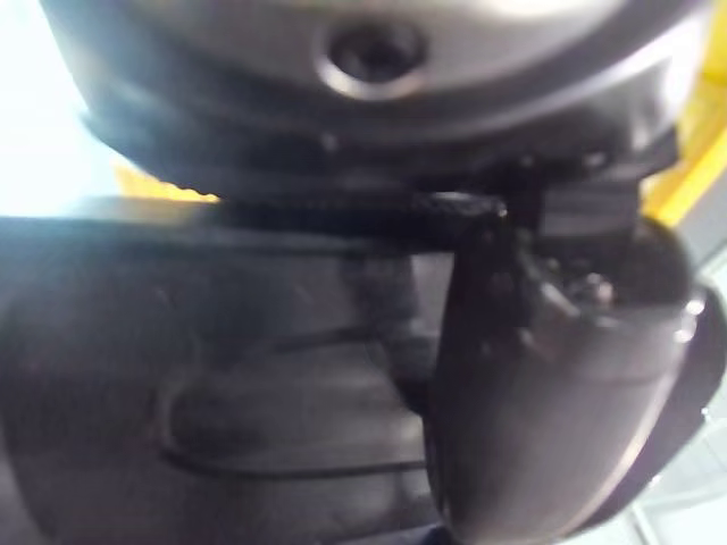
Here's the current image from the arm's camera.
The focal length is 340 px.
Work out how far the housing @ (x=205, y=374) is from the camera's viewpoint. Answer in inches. 3.2 in.
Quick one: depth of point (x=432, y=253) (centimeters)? 9.4 cm.
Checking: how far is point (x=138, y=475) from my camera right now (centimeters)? 7.1 cm.
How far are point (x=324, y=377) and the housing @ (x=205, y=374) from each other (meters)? 0.031 m.
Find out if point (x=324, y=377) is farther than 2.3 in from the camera Yes.
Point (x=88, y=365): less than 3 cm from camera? No.
